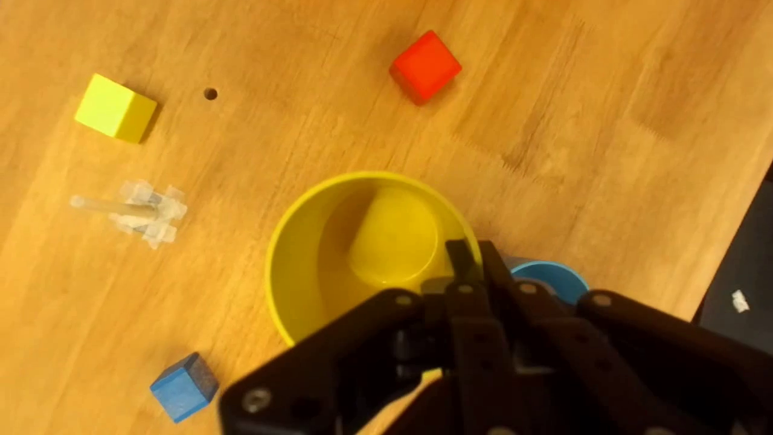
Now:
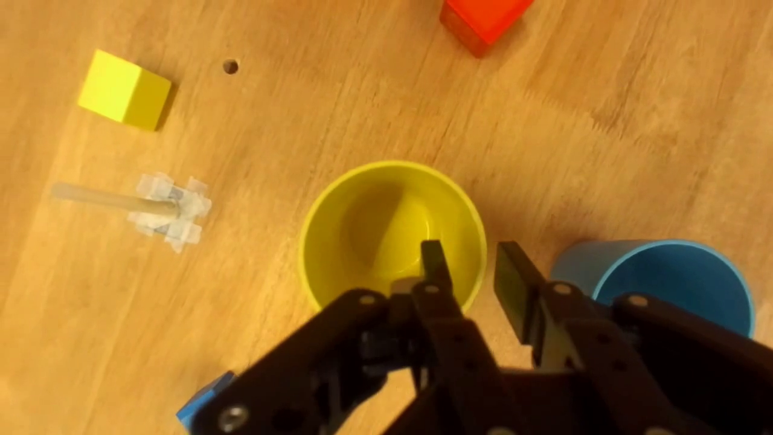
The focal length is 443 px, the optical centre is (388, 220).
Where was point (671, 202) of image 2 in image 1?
[556, 228]
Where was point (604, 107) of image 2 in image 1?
[512, 152]
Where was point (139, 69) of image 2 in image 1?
[132, 92]
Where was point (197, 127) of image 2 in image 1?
[177, 142]
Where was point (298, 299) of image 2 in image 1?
[258, 293]
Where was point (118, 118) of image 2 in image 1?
[111, 133]
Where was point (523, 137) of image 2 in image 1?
[449, 171]
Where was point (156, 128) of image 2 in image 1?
[140, 141]
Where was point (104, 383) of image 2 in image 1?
[79, 361]
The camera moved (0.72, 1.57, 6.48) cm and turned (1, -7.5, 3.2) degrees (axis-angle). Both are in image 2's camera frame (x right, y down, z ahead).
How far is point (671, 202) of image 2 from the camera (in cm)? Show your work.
Match in image 1: (556, 228)
Lens distortion: small
Corrected for the turn = (556, 228) rotated by (-1, 7.5, -3.2) degrees = (627, 225)
Parallax in x = 627 − 671 = -44 px
Pixels from centre = 627 − 388 = 239 px
Depth = (focal length × move right − pixels from centre × move ahead) ÷ parallax = (443 × 0.72 − 239 × 6.48) ÷ (-44) = (318.96 − 1548.72) ÷ (-44) = -1229.76 ÷ (-44) = 27.9 cm
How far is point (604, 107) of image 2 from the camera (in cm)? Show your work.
Match in image 1: (512, 152)
Lens distortion: small
Corrected for the turn = (512, 152) rotated by (-1, 7.5, -3.2) degrees = (573, 148)
Parallax in y = 148 − 107 = 41 px
Pixels from centre = 148 − 220 = -72 px
Depth = (focal length × move down − pixels from centre × move ahead) ÷ parallax = (443 × 1.57 − (-72) × 6.48) ÷ 41 = (695.51 − (-466.56)) ÷ 41 = 1162.07 ÷ 41 = 28.3 cm
